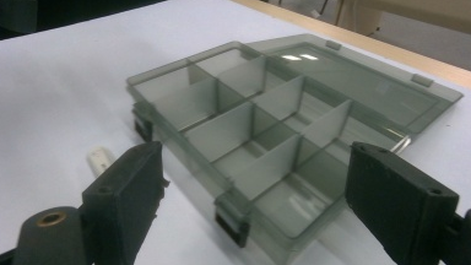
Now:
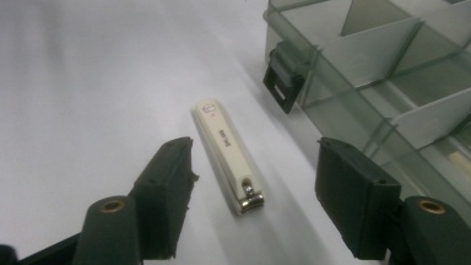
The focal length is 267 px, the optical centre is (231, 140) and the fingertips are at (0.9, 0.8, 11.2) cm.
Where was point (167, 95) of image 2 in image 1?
[67, 150]
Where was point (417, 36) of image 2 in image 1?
[219, 86]
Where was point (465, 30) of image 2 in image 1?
[258, 75]
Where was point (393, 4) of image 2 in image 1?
[203, 70]
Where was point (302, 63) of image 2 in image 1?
[148, 114]
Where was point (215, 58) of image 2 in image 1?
[103, 119]
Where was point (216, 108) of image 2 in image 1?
[101, 151]
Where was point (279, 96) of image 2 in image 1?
[144, 137]
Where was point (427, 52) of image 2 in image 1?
[233, 94]
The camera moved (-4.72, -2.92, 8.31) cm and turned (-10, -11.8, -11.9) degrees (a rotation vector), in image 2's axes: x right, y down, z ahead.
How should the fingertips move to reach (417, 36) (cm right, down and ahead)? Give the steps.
Same point in image 1: (219, 86)
Lens distortion: small
Corrected for the turn = (219, 86) rotated by (10, 11.8, 11.9) degrees = (292, 38)
Disparity in x = 292 − 417 = -125 px
Pixels from centre = 292 − 231 = 61 px
Depth = (focal length × move right − pixels from centre × move ahead) ÷ disparity = (267 × (-4.72) − 61 × 8.31) ÷ (-125) = (-1260.24 − 506.91) ÷ (-125) = -1767.15 ÷ (-125) = 14.1 cm
Right of the camera = (x − centre x) × depth ÷ focal length = (417 − 231) × 14.1 ÷ 267 = 9.8 cm
Down from the camera = (y − centre y) × depth ÷ focal length = (36 − 140) × 14.1 ÷ 267 = -5.5 cm
Offset = (right, down, depth) − fingertips = (9.8, -5.5, 14.1) − (0.9, 0.8, 11.2) = (8.9, -6.3, 2.9) cm
Between the fingers? no
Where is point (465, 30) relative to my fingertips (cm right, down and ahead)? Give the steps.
Same point in image 1: (258, 75)
Lens distortion: small
Corrected for the turn = (258, 75) rotated by (10, 11.8, 11.9) degrees = (339, 32)
Disparity in x = 339 − 465 = -126 px
Pixels from centre = 339 − 231 = 108 px
Depth = (focal length × move right − pixels from centre × move ahead) ÷ disparity = (267 × (-4.72) − 108 × 8.31) ÷ (-126) = (-1260.24 − 897.48) ÷ (-126) = -2157.72 ÷ (-126) = 17.1 cm
Right of the camera = (x − centre x) × depth ÷ focal length = (465 − 231) × 17.1 ÷ 267 = 15.0 cm
Down from the camera = (y − centre y) × depth ÷ focal length = (30 − 140) × 17.1 ÷ 267 = -7.0 cm
Offset = (right, down, depth) − fingertips = (15.0, -7.0, 17.1) − (0.9, 0.8, 11.2) = (14.1, -7.8, 5.9) cm
Between the fingers? no
